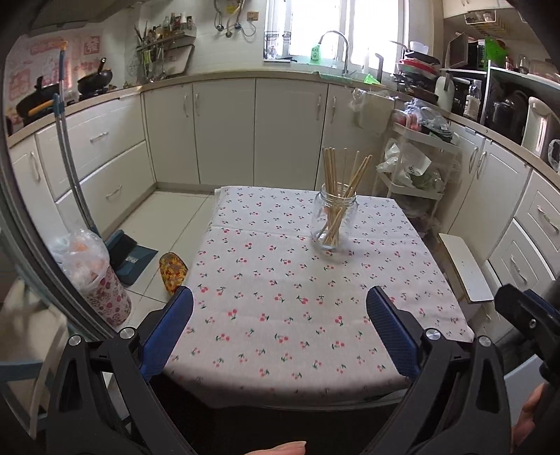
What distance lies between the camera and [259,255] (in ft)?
1.32

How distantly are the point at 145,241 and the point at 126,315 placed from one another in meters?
0.47

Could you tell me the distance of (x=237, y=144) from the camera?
1.17 metres

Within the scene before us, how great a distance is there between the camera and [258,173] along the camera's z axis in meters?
1.27

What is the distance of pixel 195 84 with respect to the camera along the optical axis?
944 millimetres

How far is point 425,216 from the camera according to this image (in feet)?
3.39

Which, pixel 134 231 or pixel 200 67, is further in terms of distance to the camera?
pixel 200 67

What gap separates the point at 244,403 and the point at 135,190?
137.8cm

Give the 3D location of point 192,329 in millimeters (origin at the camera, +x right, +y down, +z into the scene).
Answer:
(-122, 144, 263)

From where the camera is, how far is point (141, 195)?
1.24 metres

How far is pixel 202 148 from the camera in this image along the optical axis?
1197 millimetres

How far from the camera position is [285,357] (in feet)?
0.81

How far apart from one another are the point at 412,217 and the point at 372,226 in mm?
745

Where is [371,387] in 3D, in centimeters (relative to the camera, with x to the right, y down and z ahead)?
(12.5, 21.5, 21.1)

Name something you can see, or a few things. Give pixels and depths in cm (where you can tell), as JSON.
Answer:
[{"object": "dustpan", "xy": [133, 256], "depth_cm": 85.6}, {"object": "bag", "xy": [95, 277]}, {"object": "table", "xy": [280, 298], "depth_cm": 32.9}, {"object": "sink tap", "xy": [347, 54], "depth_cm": 108.4}, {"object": "slipper", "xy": [173, 271], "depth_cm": 72.6}, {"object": "clear glass jar", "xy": [334, 224]}]

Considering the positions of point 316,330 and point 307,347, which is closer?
point 307,347

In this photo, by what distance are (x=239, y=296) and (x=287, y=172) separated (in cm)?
102.2

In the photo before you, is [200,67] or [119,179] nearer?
[119,179]
